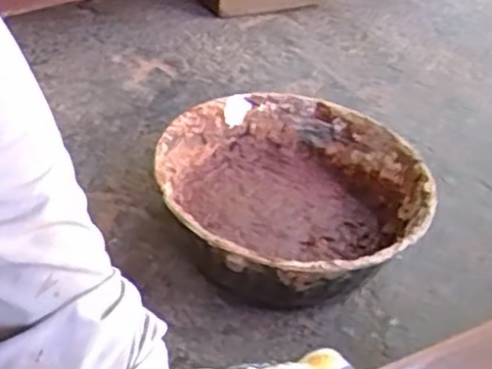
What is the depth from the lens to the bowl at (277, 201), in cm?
56.1
